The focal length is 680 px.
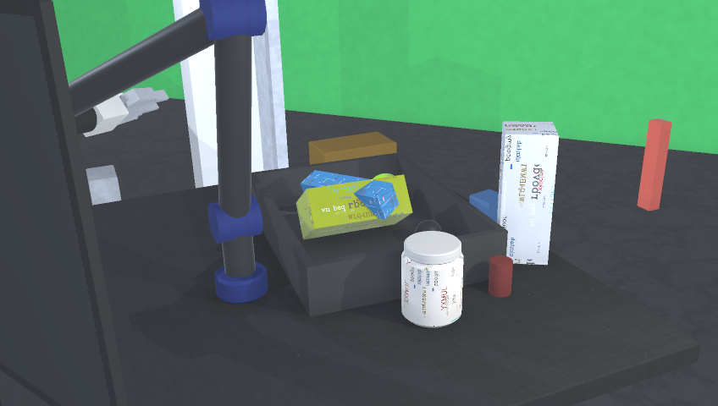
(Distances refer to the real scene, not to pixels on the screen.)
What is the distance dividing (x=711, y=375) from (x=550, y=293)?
1.26m

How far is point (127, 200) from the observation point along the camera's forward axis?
1.34 meters

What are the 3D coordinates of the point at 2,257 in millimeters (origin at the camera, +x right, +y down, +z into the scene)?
(-276, 42, 530)

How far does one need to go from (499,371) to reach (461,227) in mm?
340

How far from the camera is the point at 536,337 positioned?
2.834 ft

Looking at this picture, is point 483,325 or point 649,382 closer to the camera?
point 483,325

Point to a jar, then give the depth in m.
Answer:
[432,278], 0.857 m

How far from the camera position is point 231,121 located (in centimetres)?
83.1

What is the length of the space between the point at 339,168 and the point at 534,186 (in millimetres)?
415

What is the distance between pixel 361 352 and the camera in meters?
0.84

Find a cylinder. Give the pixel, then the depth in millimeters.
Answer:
(500,276), 947 millimeters

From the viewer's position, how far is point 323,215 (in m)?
1.07

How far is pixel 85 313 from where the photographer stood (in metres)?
0.47

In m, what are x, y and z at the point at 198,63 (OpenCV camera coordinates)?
(-0.594, -0.516, 2.535)

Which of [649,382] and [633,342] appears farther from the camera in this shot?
[649,382]

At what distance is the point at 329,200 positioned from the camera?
1075 millimetres

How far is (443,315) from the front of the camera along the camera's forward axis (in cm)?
87.9

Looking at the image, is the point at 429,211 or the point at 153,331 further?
the point at 429,211

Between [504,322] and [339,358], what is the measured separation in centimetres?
22.7

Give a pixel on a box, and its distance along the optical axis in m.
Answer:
(527, 189), 1.003 m
